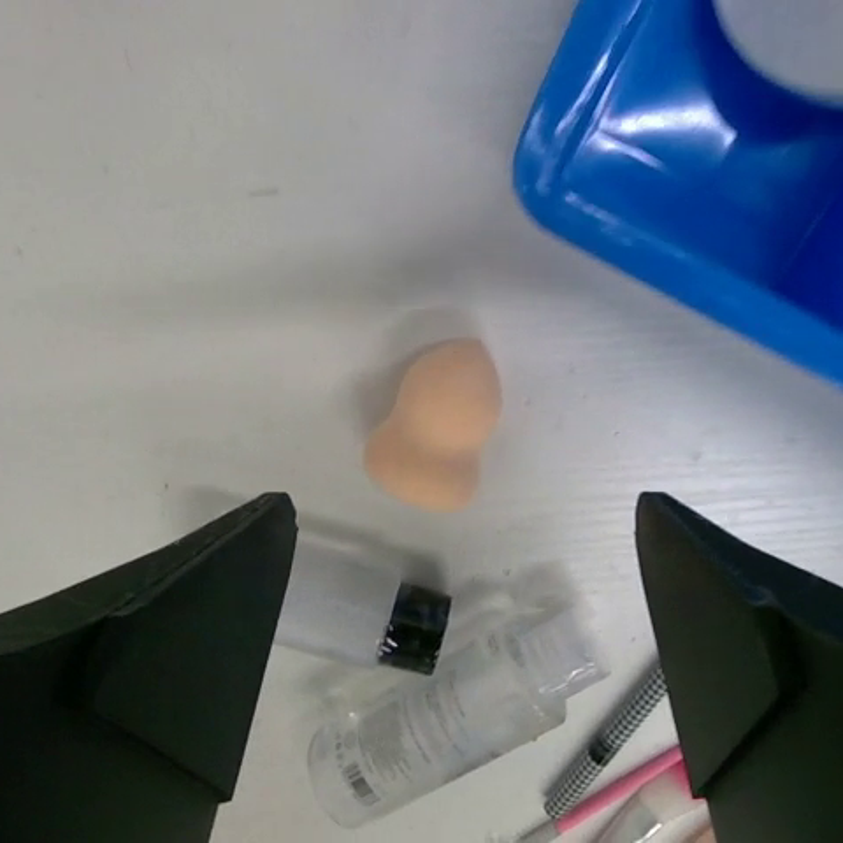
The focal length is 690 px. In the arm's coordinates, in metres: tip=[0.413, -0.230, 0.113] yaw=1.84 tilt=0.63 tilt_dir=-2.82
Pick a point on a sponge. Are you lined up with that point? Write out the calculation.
Sponge: at (432, 431)
Going straight down, the gripper lands at: (475, 431)
Gap right in the picture ≈ -0.012 m
Gap up in the picture ≈ 0.001 m
Picture right, in the arm's axes = (cos(yaw), sin(yaw)) = (cos(1.84), sin(1.84)) = (-0.266, 0.964)
Picture up, in the arm's axes = (-sin(yaw), cos(yaw)) = (-0.964, -0.266)
Move = gap right × picture right + gap up × picture up = -0.012 × (-0.266, 0.964) + 0.001 × (-0.964, -0.266) = (0.002, -0.012) m
Target = tip + move = (0.413, -0.230) + (0.002, -0.012) = (0.415, -0.242) m
Length of the move = √(0.002² + (-0.012)²) = 0.012 m
Lined up (within 0.02 m)? 0.012 < 0.02, so yes
